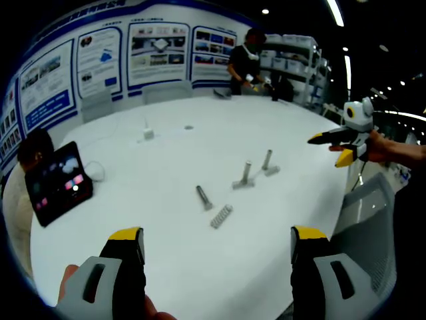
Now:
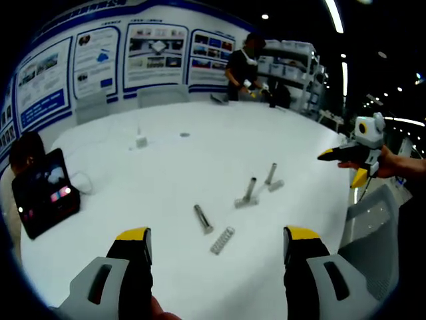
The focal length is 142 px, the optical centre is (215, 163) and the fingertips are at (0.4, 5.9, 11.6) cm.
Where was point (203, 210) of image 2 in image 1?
[204, 190]
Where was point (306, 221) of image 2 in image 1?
[302, 203]
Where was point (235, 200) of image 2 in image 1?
[233, 182]
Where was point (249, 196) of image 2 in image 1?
[246, 178]
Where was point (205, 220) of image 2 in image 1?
[205, 197]
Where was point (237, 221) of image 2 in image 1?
[235, 200]
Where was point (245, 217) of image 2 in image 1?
[243, 197]
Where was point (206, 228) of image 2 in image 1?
[206, 204]
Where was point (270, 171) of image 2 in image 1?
[266, 157]
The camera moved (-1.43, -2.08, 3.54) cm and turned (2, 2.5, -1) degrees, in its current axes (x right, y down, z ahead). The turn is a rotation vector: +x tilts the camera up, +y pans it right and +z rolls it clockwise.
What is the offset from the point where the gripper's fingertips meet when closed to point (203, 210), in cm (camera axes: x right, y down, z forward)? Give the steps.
Match in image 1: (204, 190)
Lens distortion: too large to triangulate
Estimated depth ≈ 25.9 cm
Right of the camera ≈ -2.2 cm
Down from the camera ≈ 9.0 cm
Offset = (right, down, depth) - fingertips = (-2.2, 9.0, 25.9) - (0.4, 5.9, 11.6) = (-2.6, 3.1, 14.3) cm
Between the fingers? no
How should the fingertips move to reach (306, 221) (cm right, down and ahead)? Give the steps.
Match in image 1: (302, 203)
Lens distortion: too large to triangulate
Estimated depth ≈ 24.7 cm
Right of the camera ≈ 20.2 cm
Down from the camera ≈ 12.7 cm
Offset = (right, down, depth) - fingertips = (20.2, 12.7, 24.7) - (0.4, 5.9, 11.6) = (19.8, 6.8, 13.1) cm
Between the fingers? no
